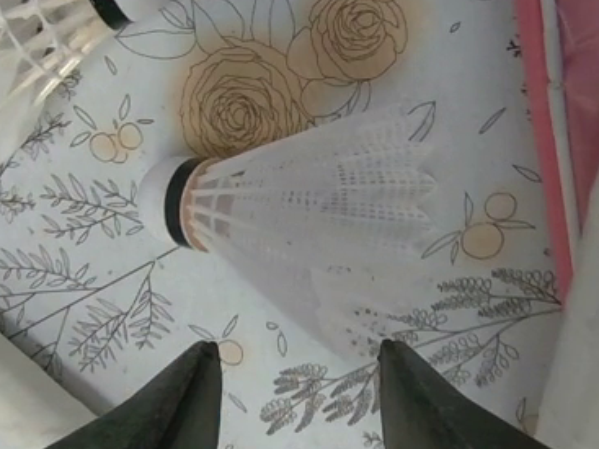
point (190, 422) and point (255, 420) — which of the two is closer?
point (190, 422)

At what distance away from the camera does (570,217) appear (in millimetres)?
177

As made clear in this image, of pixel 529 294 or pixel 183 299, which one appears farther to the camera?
pixel 183 299

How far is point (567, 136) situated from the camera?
17.2 centimetres

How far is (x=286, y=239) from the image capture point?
19.3 centimetres

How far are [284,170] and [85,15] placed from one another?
65 millimetres

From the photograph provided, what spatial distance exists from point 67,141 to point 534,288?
15.0 centimetres

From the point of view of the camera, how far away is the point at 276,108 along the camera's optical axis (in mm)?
206

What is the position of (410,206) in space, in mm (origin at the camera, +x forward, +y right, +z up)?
(201, 32, 5)

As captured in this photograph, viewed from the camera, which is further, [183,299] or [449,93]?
[183,299]

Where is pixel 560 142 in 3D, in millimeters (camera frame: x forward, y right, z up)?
(173, 64, 20)

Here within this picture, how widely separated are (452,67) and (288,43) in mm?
46

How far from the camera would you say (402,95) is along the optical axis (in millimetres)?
194

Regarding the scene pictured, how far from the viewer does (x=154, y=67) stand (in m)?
0.21

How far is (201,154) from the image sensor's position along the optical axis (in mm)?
216

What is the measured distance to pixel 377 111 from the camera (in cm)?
19.7

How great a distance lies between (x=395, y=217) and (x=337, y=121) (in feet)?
0.10

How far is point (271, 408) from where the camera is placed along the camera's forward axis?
0.762 ft

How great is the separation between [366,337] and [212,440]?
8.8cm

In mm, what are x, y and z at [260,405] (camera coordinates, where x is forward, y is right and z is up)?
(233, -13, -61)

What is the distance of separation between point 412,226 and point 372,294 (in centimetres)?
2.4

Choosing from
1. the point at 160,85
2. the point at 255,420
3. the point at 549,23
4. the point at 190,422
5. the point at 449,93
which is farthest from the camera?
the point at 255,420

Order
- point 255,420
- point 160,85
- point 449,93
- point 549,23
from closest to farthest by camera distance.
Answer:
point 549,23, point 449,93, point 160,85, point 255,420
